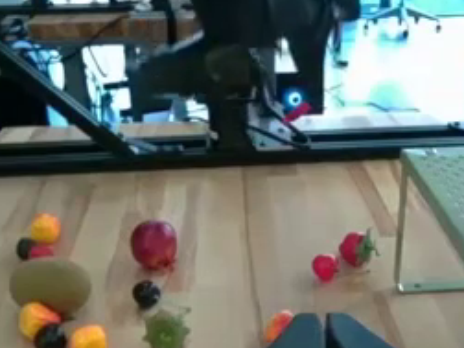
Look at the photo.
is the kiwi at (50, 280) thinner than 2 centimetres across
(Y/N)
N
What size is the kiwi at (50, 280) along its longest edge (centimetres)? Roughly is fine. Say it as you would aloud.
Seven centimetres
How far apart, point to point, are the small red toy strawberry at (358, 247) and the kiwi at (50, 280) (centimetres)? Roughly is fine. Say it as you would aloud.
Twenty-eight centimetres
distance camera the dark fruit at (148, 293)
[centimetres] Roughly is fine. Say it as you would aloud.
Fifty-three centimetres
